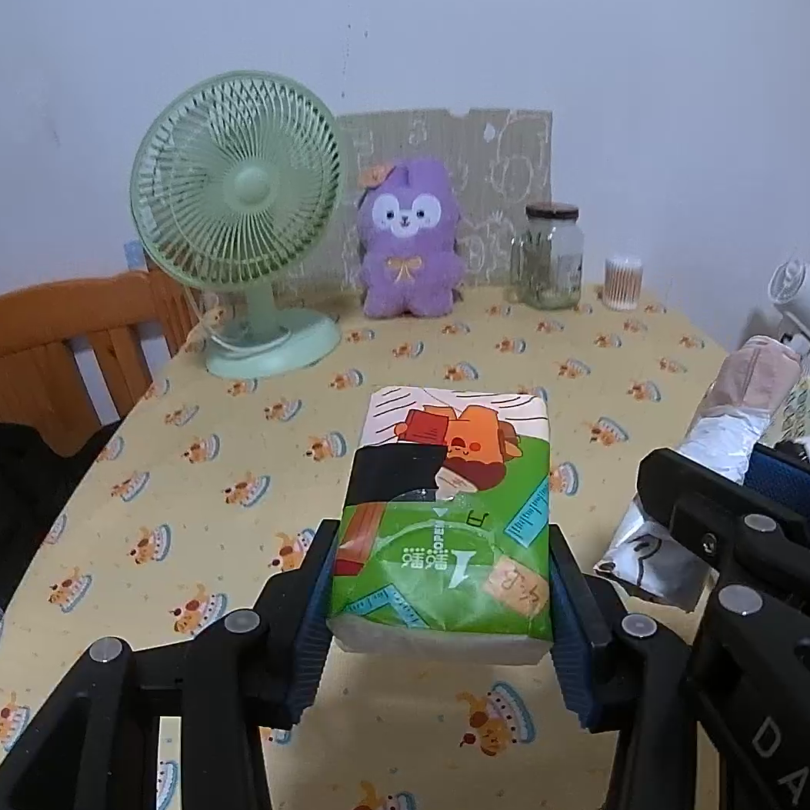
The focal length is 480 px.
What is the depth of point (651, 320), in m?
0.59
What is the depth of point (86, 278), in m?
0.62
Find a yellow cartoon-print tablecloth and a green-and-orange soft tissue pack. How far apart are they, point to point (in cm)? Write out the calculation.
Yellow cartoon-print tablecloth: pixel (216, 488), depth ≈ 34.4 cm
Green-and-orange soft tissue pack: pixel (455, 519), depth ≈ 10.7 cm
Difference across the image ≈ 18.2 cm
Depth difference = 34.4 - 10.7 = 23.7 cm
Straight-line distance = √(difference across the image² + depth difference²) = √(18.2² + 23.7²) = 29.9 cm
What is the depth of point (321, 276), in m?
0.70
